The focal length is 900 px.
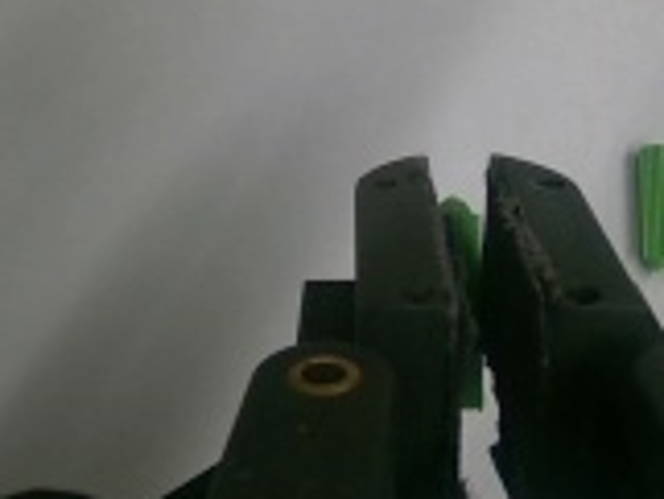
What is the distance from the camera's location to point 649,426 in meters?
0.067

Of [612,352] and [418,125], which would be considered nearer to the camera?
[612,352]

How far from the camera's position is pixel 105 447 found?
0.507 feet

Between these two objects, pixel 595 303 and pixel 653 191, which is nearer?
pixel 595 303

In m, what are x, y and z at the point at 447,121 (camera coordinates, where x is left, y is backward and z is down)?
(-0.024, -0.178, -0.026)

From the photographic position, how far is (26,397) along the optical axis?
155 millimetres

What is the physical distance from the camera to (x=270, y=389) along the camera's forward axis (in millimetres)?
71

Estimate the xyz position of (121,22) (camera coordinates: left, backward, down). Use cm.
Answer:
(4.1, -17.5, -4.5)

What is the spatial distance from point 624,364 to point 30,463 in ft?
0.362

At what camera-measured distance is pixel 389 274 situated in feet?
0.270

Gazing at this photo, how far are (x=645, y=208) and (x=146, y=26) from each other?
105 mm

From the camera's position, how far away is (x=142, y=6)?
0.579 feet

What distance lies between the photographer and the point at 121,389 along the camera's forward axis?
0.516 ft

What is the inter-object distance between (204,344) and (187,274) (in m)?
0.013

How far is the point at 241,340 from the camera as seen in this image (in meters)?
0.162

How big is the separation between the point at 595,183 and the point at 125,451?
103 millimetres

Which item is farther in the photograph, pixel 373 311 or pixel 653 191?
pixel 653 191

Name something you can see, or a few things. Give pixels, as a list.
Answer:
- small green peg (463, 237)
